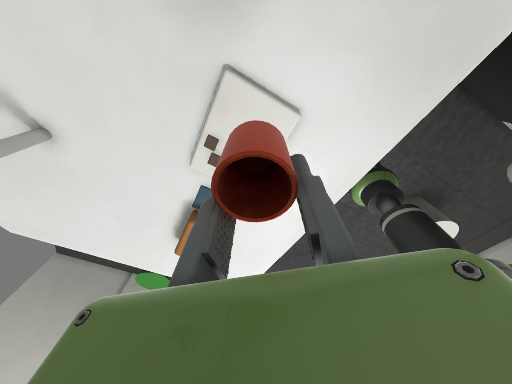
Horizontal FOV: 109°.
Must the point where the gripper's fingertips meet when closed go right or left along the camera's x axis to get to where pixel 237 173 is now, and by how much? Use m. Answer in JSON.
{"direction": "left", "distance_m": 0.018}

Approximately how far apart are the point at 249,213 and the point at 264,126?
0.176 feet

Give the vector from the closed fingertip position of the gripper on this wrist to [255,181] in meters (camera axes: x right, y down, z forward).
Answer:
(-0.005, 0.010, -0.008)

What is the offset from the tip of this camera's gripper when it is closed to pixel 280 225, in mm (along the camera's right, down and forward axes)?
(48, 91, 256)

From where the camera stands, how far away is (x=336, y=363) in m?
0.031

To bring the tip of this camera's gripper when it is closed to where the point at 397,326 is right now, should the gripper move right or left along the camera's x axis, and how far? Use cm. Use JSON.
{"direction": "right", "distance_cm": 2.0}

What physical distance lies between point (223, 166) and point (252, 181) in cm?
5.3

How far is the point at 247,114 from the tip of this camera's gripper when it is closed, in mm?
149

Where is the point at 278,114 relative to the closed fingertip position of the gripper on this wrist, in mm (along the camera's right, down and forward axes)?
(27, -91, 115)

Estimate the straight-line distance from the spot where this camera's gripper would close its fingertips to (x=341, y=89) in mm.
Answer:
195

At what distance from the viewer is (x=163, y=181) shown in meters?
0.342

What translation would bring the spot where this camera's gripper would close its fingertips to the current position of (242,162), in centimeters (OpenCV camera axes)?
(-1.5, -0.4, -0.9)

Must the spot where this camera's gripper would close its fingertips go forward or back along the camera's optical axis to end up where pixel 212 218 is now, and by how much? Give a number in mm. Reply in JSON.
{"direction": "back", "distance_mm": 51}

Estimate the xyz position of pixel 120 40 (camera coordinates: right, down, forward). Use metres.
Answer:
(-0.165, -0.184, 0.225)

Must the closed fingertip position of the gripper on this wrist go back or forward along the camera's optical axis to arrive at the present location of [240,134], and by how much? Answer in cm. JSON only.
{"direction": "back", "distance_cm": 4.1}

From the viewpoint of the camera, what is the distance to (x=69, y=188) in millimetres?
356

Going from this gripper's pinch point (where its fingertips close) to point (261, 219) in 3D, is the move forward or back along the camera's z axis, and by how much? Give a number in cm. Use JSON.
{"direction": "back", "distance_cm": 4.1}

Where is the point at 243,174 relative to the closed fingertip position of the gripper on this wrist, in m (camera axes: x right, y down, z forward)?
(-0.014, 0.005, -0.005)

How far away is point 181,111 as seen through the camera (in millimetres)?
270

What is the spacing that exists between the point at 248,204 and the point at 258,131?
1.71 inches
